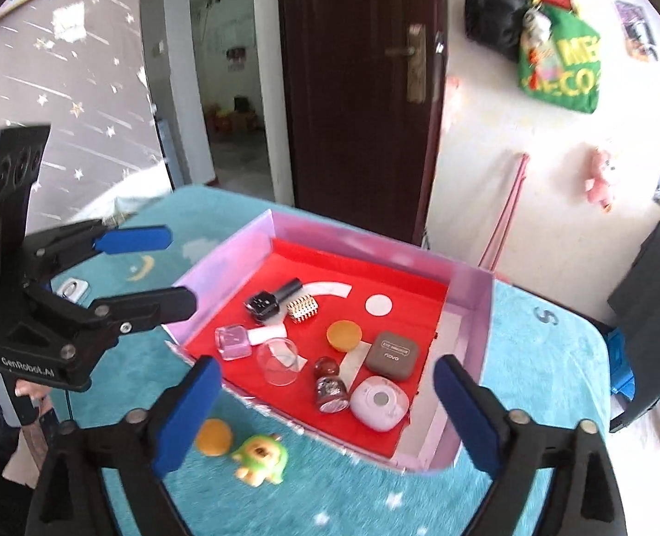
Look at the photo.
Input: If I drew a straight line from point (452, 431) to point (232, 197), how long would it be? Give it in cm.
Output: about 59 cm
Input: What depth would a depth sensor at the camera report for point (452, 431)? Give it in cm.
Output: about 20 cm
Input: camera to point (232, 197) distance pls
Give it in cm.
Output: about 59 cm
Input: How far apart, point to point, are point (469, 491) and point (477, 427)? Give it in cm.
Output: about 20 cm
